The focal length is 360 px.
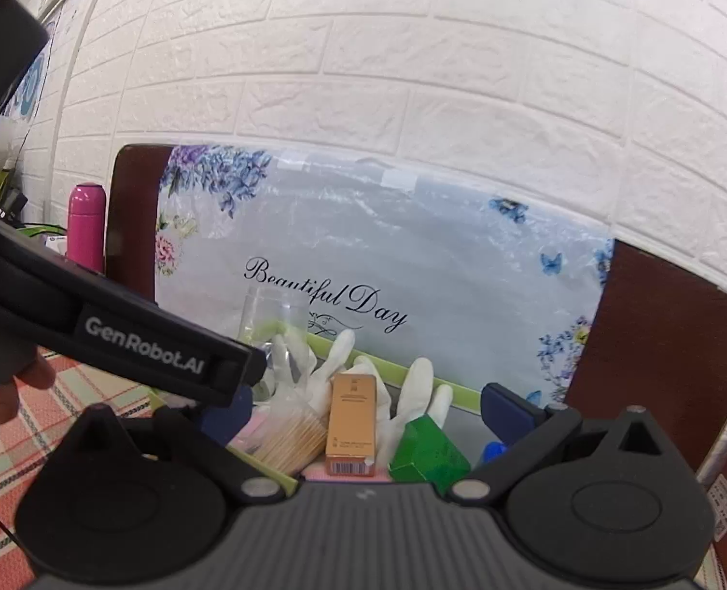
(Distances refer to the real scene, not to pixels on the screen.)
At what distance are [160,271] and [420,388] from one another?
0.347 m

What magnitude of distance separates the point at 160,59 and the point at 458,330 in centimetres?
55.4

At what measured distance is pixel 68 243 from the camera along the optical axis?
1.282 ft

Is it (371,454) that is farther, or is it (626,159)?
(626,159)

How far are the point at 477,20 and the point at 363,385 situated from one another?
0.338 meters

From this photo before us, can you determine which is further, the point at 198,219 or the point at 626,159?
the point at 198,219

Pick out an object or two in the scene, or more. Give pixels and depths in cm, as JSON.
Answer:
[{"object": "green carton", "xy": [426, 455], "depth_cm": 21.1}]

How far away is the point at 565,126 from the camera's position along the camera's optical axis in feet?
0.807

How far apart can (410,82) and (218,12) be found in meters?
0.304

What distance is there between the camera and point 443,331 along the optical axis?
294 mm

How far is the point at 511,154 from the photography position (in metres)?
0.269

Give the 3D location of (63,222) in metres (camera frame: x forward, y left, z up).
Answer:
(0.554, 0.638, 0.156)

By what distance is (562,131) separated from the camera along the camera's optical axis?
0.248m

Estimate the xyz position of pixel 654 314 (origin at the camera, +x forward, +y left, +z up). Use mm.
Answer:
(226, -242, -16)

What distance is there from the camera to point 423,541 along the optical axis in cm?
4.4

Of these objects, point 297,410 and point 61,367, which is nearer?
point 297,410

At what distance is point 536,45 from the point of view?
9.27 inches

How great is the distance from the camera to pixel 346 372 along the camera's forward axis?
27.7cm
